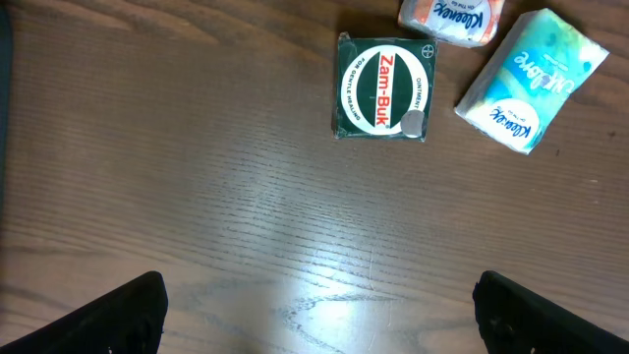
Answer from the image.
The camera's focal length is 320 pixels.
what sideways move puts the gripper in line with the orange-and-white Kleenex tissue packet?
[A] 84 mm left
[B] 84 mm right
[B]

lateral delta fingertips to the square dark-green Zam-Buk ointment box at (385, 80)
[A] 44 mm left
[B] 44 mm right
[B]

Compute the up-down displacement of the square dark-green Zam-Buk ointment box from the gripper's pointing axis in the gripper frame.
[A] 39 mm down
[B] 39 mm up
[B]

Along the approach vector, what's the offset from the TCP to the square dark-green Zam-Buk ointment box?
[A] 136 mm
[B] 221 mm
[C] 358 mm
[A]

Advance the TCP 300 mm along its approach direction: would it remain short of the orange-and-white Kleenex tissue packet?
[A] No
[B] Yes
[A]

